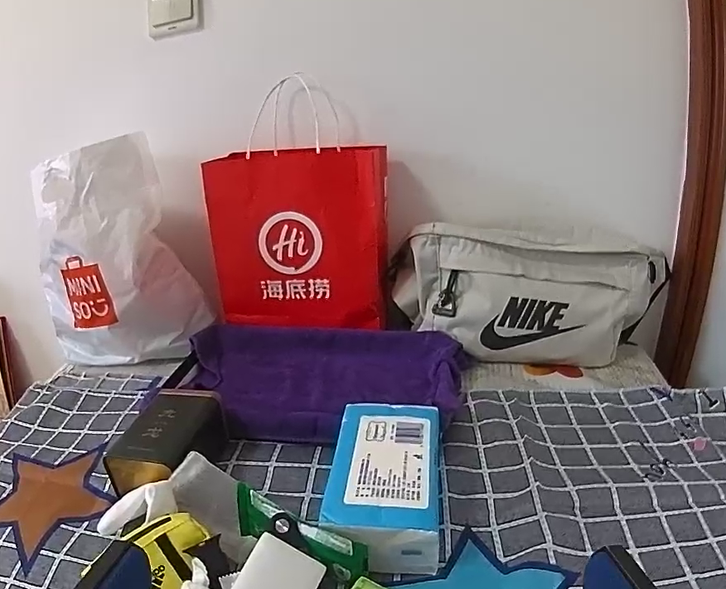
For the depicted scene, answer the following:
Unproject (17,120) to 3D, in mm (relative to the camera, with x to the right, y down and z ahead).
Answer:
(-618, -354, 745)

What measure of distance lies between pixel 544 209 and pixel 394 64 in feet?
1.021

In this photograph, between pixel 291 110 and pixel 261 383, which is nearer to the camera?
pixel 261 383

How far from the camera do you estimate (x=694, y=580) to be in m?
0.308

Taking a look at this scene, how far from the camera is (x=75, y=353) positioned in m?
0.697

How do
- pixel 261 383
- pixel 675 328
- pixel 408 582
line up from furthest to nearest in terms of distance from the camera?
pixel 675 328, pixel 261 383, pixel 408 582

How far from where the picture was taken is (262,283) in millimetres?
696

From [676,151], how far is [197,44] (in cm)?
75.6

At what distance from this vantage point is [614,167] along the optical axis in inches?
28.09

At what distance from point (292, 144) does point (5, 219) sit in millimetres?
585

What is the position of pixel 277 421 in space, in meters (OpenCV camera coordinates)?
(-0.089, 0.128, 0.508)

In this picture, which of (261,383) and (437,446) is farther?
(261,383)

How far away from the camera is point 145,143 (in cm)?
62.2

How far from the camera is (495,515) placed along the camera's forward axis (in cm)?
41.0

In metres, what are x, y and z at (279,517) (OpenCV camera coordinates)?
(-0.063, 0.164, 0.352)

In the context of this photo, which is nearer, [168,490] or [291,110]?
[168,490]

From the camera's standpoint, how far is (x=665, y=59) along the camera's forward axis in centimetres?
64.6

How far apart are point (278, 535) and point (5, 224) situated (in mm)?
852

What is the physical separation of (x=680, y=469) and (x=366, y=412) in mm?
343

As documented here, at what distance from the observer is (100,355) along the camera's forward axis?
0.681m

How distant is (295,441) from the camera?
51.2 cm

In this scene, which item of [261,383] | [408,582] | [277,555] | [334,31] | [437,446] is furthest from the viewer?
[334,31]

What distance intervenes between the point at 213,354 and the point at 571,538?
509mm
